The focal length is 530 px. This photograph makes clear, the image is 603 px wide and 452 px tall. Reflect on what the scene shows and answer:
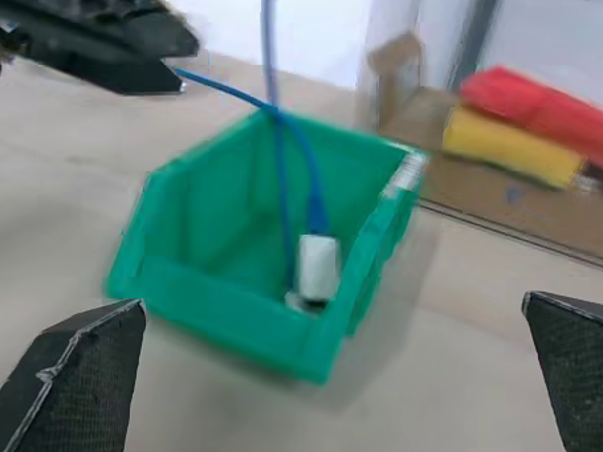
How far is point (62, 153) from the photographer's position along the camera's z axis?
1.400ft

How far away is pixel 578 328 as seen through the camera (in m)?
0.083

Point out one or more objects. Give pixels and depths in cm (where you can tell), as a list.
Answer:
- white coupler (318, 265): 26.6 cm
- blue cable (281, 161)

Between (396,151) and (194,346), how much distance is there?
0.172 metres

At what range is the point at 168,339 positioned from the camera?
261 millimetres

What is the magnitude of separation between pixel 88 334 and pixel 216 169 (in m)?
0.216

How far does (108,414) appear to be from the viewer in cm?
7.9

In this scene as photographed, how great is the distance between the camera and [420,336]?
0.966ft

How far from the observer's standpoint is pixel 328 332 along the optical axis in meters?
0.227

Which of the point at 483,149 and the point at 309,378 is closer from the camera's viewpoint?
the point at 309,378

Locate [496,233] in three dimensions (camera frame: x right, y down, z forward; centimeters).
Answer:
(15.5, 0.7, 42.0)

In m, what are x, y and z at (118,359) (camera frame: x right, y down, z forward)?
(-0.030, 0.022, 0.085)

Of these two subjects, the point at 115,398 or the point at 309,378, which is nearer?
the point at 115,398

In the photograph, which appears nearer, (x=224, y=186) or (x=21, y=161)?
(x=224, y=186)

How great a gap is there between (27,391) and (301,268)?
0.686ft

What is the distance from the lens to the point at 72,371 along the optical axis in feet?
0.224

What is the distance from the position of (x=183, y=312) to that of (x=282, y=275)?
0.083m

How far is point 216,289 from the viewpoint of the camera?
24.3cm
